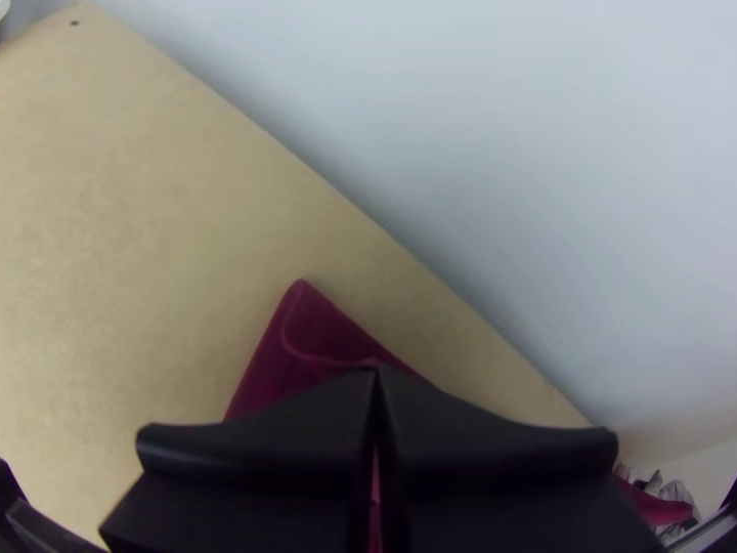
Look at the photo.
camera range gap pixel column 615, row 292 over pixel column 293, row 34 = 15.0 centimetres
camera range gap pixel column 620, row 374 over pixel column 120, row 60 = 41.0 centimetres
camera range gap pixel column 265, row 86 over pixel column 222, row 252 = 14.0 centimetres
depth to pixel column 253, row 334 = 15.6 centimetres
